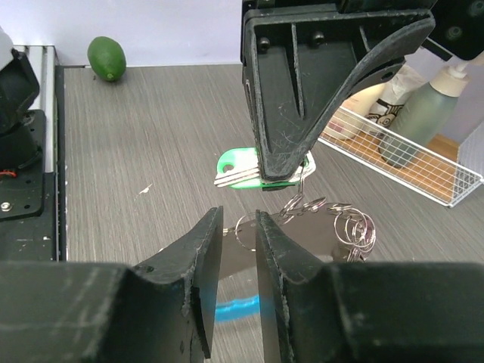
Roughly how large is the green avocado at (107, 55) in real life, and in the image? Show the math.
True span ~ 7.7 cm
Opposite edges: (107, 37), (107, 80)
Span in pixels = 80 - 37 = 43 px
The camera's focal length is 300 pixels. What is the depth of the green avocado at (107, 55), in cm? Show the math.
Depth = focal length * true span / span in pixels = 300 * 7.7 / 43 = 53.7 cm
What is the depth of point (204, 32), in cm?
67.4
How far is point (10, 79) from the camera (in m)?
0.310
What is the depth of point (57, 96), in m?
0.502
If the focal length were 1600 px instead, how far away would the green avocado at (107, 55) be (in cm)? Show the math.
Depth = focal length * true span / span in pixels = 1600 * 7.7 / 43 = 286.5 cm
